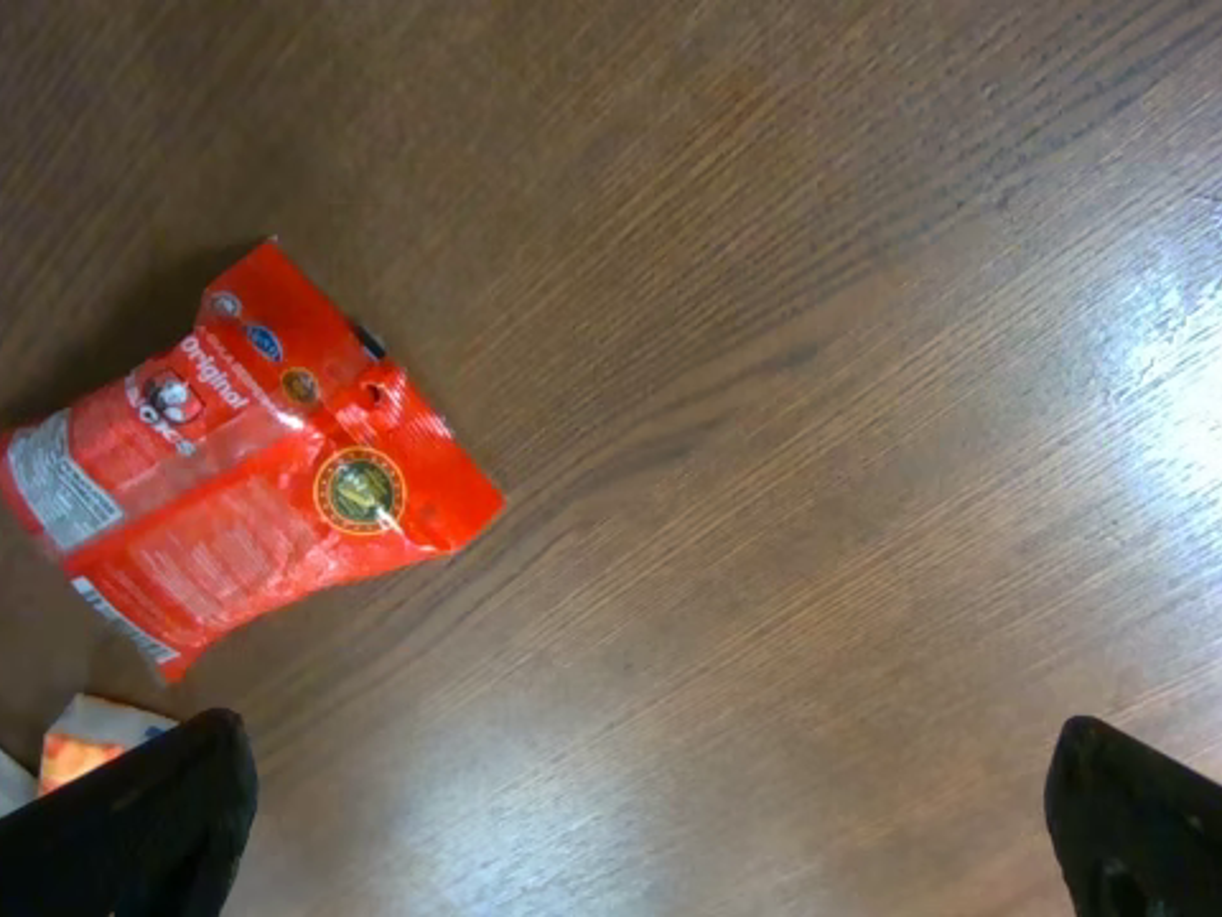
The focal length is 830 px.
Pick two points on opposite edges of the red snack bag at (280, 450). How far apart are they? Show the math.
Actual size ≈ 13.7 cm
Edges: (78, 590), (401, 368)
Apparent size = sqrt((401 - 78)^2 + (590 - 368)^2) = 392 px
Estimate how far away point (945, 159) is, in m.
0.234
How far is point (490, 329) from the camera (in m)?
0.267
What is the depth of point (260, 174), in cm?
25.5
